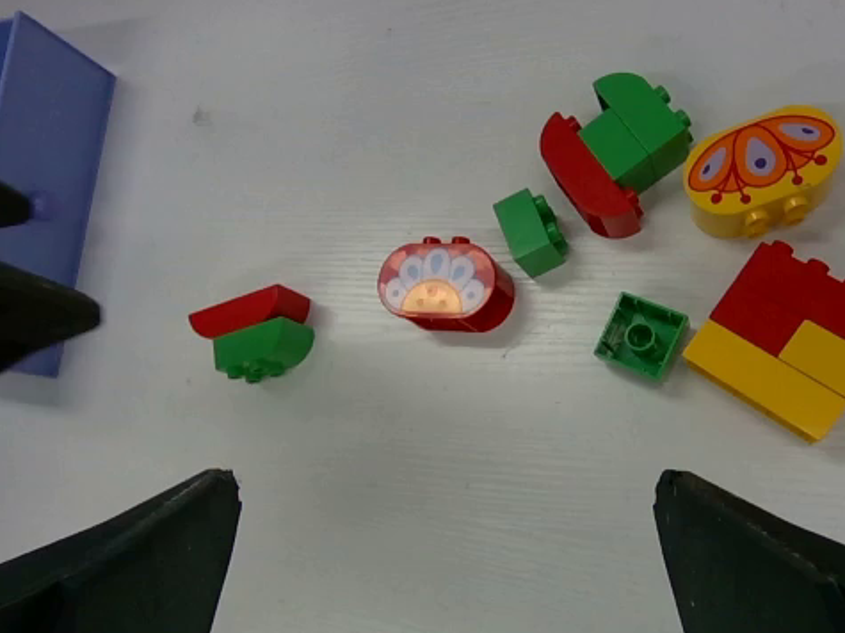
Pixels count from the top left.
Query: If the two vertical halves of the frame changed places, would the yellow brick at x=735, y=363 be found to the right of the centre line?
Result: no
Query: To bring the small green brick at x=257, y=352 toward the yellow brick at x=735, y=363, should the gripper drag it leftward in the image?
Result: no
